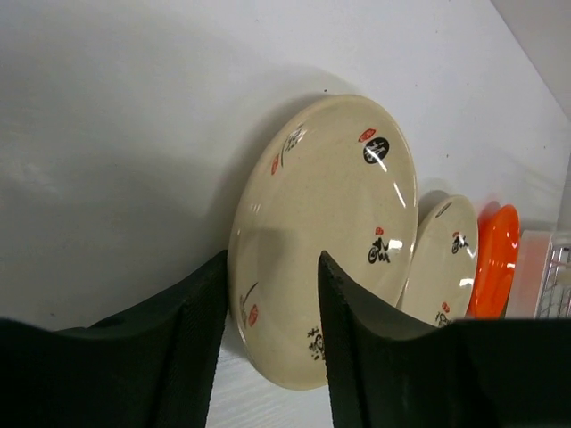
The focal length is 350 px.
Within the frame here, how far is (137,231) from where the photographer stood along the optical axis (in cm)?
12.2

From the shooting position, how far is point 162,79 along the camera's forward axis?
0.120 metres

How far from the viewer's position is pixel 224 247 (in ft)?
0.489

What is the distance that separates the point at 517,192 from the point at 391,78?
0.362 metres

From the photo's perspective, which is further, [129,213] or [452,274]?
[452,274]

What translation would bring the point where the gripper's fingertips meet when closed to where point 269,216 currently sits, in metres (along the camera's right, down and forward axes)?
(-0.001, -0.017, 0.011)

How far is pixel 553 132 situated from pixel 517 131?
0.223 m

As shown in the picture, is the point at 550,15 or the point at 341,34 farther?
the point at 550,15

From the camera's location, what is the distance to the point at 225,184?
144 mm

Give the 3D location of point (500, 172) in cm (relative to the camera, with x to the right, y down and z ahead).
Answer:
(25.3, -5.3, 40.9)

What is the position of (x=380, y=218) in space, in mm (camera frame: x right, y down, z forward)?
(62, 0, 229)

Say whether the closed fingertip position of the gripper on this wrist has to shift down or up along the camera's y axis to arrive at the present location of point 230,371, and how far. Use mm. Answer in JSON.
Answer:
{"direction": "down", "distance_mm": 55}

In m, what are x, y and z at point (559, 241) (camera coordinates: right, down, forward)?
(0.351, 0.031, 0.444)

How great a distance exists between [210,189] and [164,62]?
4.8cm

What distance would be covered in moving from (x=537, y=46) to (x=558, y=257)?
0.259m

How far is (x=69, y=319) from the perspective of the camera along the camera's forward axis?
0.364 feet

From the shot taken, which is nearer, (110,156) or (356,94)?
(110,156)

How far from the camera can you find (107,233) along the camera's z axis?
0.378 ft

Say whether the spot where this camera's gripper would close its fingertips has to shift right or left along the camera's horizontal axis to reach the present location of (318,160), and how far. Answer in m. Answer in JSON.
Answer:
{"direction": "right", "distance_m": 0.023}

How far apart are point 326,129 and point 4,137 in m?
0.126

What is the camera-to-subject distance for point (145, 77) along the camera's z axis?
0.380ft

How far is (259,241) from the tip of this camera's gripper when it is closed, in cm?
1.1

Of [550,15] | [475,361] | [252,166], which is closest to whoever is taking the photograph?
[475,361]

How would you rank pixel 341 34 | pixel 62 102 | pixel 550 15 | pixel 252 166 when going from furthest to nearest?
1. pixel 550 15
2. pixel 341 34
3. pixel 252 166
4. pixel 62 102

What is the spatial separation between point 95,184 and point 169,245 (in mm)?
34

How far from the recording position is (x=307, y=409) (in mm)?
209

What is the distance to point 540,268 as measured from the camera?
1.444ft
